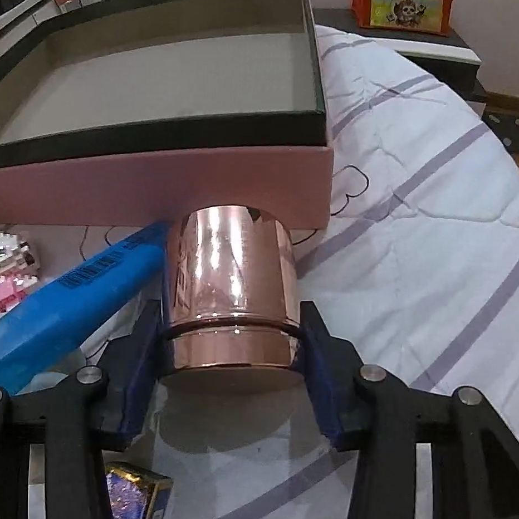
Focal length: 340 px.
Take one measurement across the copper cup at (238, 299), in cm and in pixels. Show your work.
True size ≈ 3.9 cm
Edges: (167, 299), (298, 299)
Size in the image = 298 − 167 = 131 px
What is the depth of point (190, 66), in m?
0.251
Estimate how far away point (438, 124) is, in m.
0.170
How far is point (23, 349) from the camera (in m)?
0.084
